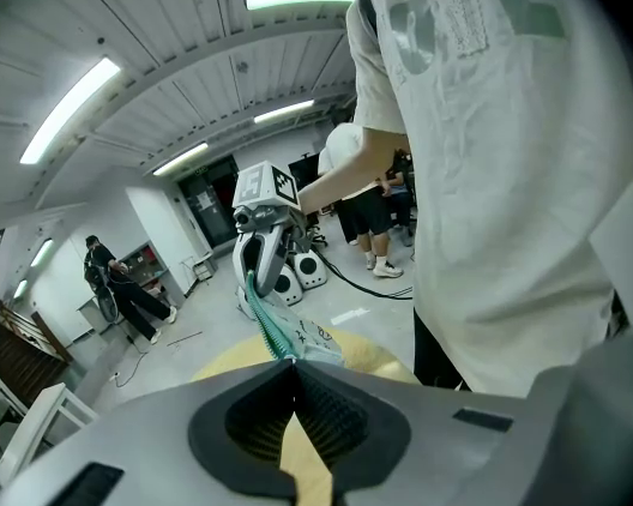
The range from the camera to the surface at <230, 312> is 2.07 m.
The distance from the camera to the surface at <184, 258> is 3.39 m.
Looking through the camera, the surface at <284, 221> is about 0.25 m away.
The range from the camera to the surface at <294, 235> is 0.29 m.
